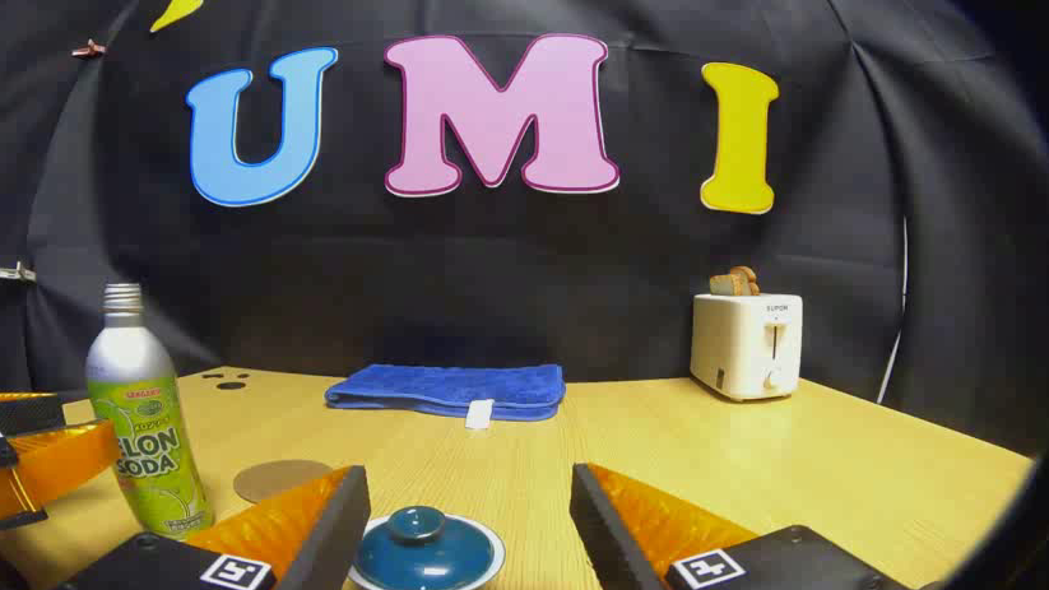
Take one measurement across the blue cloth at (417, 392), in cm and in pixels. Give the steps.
Real span: about 35.8 cm
Opposite edges: (326, 392), (564, 392)
Span in the image = 564 - 326 = 238 px
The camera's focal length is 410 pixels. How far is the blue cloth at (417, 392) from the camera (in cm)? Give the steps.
Distance = focal length * real span / span in the image = 410 * 35.8 / 238 = 61.7 cm
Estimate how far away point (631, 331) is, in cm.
66.9
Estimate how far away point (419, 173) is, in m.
0.626
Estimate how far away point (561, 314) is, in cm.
67.4
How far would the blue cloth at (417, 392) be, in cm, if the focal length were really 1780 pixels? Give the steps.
Distance = focal length * real span / span in the image = 1780 * 35.8 / 238 = 267.7 cm
